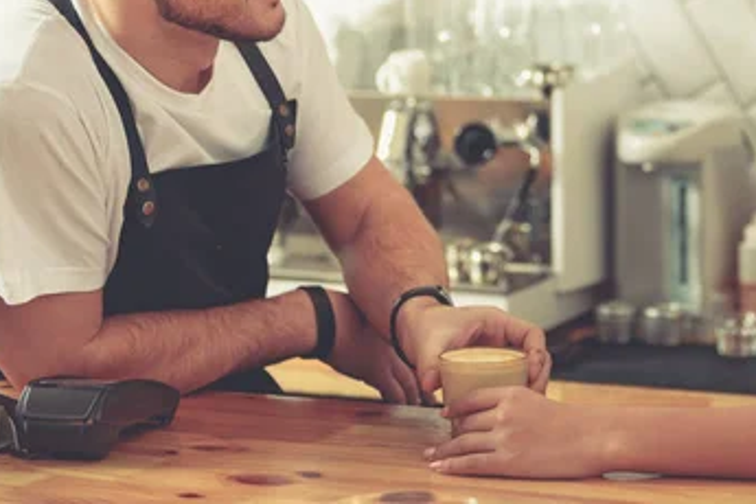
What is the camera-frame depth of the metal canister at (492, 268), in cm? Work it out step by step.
Opposite edges: (490, 241), (490, 288)
True size across the view ≈ 8.8 cm
Apparent size = 288 - 241 = 47 px
Focal length ≈ 1760 px
Depth = focal length · true size / apparent size = 1760 · 8.8 / 47 = 329.5 cm
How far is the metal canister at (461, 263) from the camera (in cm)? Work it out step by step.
Opposite edges: (461, 238), (455, 288)
True size across the view ≈ 9.7 cm
Apparent size = √((461 - 455)² + (288 - 238)²) = 50 px
Depth = focal length · true size / apparent size = 1760 · 9.7 / 50 = 341.4 cm
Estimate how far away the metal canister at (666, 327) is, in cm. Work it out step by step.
Opposite edges: (639, 324), (687, 324)
True size across the view ≈ 9.4 cm
Apparent size = 687 - 639 = 48 px
Depth = focal length · true size / apparent size = 1760 · 9.4 / 48 = 344.7 cm
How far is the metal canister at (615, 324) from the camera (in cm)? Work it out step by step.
Opposite edges: (615, 299), (615, 344)
True size across the view ≈ 8.8 cm
Apparent size = 344 - 299 = 45 px
Depth = focal length · true size / apparent size = 1760 · 8.8 / 45 = 344.2 cm
